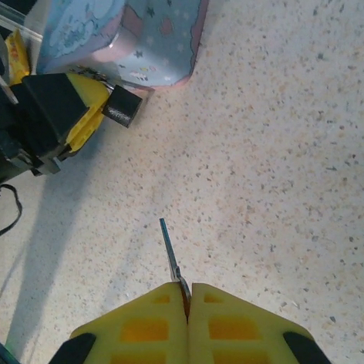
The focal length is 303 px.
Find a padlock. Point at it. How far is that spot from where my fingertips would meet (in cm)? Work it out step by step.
Where the fingertips would meet: at (188, 300), depth ≈ 9.3 cm
Padlock: at (122, 111), depth ≈ 28.1 cm
Ahead = object depth - fingertip depth = 28.1 - 9.3 = 18.8 cm
Right of the fingertips ≈ -5.8 cm
Down from the fingertips ≈ -10.6 cm
Total distance = √(ahead² + right² + down²) = √(18.8² + (-5.8)² + (-10.6)²) = 22.3 cm
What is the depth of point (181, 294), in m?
0.082
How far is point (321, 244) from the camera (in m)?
0.157
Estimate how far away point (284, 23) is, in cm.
19.6
